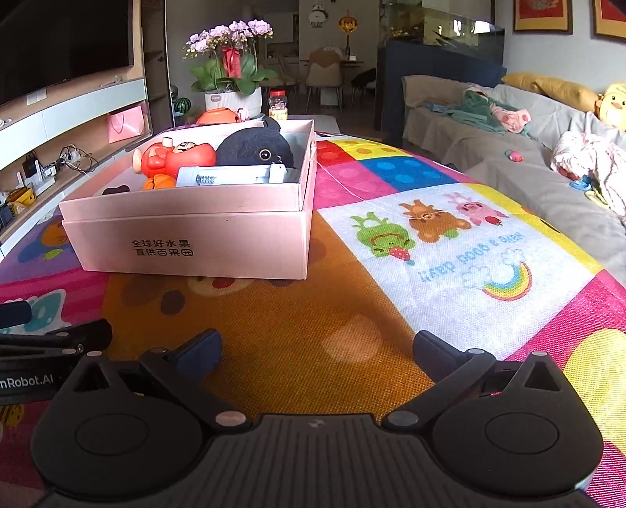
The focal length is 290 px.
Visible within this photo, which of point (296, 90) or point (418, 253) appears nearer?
point (418, 253)

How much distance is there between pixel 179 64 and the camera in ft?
7.970

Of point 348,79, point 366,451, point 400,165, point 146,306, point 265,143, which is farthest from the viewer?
point 348,79

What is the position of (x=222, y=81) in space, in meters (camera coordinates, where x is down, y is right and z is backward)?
(-0.776, -0.403, -1.008)

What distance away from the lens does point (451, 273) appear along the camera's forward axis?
19.7 cm

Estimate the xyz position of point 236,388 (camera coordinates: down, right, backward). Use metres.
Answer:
(0.062, -0.041, -0.132)

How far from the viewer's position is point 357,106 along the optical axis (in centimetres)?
367.6

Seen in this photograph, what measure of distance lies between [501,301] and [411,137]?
168.1 cm

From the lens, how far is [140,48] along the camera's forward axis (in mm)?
1562

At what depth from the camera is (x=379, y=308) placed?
175 mm

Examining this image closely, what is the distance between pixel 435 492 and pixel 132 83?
2627 millimetres

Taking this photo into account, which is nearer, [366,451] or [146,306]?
[366,451]

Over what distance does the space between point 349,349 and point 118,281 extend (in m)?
0.180

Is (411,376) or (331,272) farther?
(331,272)

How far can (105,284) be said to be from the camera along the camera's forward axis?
0.186 m

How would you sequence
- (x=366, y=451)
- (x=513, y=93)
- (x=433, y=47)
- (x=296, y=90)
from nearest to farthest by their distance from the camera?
(x=366, y=451)
(x=513, y=93)
(x=433, y=47)
(x=296, y=90)

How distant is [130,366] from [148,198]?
0.393 feet

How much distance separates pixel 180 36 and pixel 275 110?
2.700 meters

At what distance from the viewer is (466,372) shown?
0.073 meters

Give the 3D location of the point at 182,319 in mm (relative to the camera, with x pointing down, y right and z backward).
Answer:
(34, -84, -165)

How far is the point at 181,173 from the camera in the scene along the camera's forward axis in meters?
0.178

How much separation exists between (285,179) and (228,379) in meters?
0.124

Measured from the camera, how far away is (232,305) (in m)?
0.176
